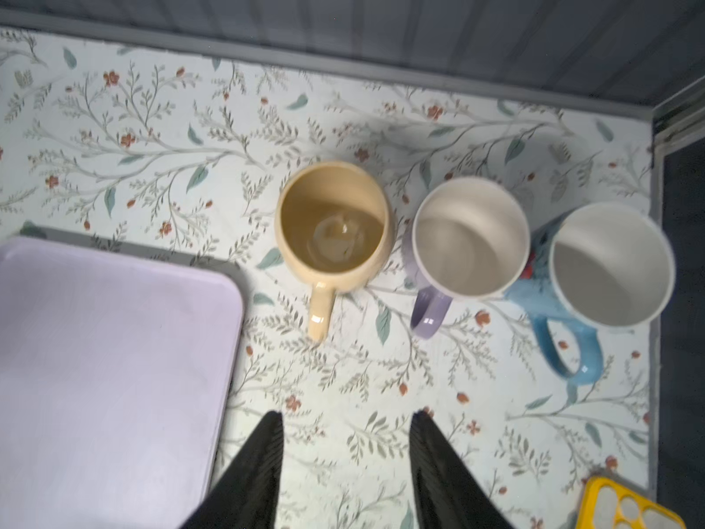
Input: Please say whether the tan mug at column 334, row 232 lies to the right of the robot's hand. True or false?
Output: false
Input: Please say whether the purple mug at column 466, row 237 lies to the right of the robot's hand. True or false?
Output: true
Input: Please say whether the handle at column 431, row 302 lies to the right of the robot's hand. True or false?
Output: true
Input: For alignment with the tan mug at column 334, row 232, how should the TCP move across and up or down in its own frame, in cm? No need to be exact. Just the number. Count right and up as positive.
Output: -1, -3
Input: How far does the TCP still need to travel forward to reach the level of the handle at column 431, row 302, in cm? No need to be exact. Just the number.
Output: 13
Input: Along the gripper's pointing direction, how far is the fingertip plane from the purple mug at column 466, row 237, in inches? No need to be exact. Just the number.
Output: 9
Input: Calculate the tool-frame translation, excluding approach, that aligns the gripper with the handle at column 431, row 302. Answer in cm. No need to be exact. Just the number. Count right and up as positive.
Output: 7, -4
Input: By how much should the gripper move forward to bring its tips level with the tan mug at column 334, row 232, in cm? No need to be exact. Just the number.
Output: 22
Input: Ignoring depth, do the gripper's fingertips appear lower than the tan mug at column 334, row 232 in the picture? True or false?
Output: true
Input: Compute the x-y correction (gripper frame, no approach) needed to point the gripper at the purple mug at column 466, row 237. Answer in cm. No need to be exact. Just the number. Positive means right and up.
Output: 13, -3
